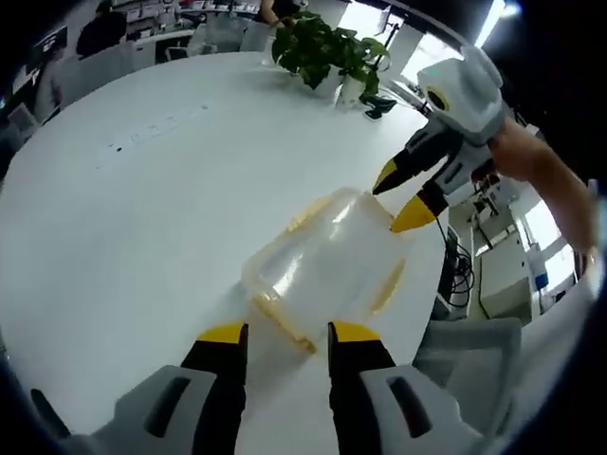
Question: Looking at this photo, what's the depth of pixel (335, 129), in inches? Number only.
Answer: 17.5

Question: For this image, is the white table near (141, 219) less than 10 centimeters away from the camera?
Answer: Nope

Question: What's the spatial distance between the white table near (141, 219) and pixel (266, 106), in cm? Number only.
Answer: 37.4

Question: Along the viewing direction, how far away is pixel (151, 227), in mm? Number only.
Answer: 200

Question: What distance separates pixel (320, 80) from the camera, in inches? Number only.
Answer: 18.9

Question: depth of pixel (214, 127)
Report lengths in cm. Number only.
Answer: 32.3

